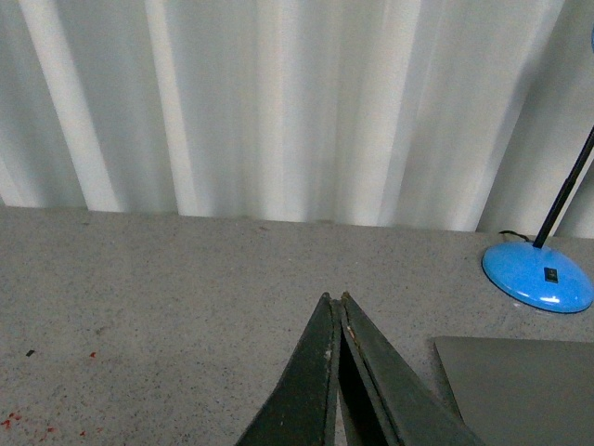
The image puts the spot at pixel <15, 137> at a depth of 21.8 inches.
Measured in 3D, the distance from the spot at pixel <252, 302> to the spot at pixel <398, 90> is 13.1 inches.
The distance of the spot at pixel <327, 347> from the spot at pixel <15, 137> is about 26.1 inches.
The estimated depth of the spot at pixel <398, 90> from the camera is 19.1 inches.
